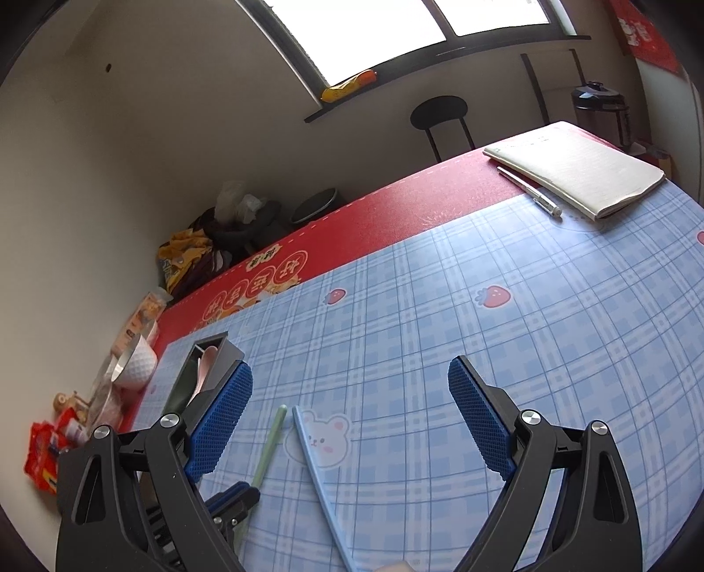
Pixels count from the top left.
Pixel x=447, y=386 is how far from pixel x=507, y=219? Report lengths in cm. Roughly is fine. 19
Give me the direct distance from pixel x=532, y=212 to pixel x=246, y=346. Report lengths in cm. Roughly is fine. 39
In terms of distance from the camera, by what margin does pixel x=501, y=170 exceed pixel x=507, y=219? Report lengths in cm. Roughly is fine. 6
How far is pixel x=309, y=210 from me, looking through this camera? Report lengths in cm. Roughly is fine. 112
Quick check: how far is pixel x=501, y=170 from pixel x=548, y=199? Report lengths in cm. Roughly is fine. 11
From where this photo was taken, how far away is pixel x=532, y=212? Report lengths in cm. Roughly is fine. 24
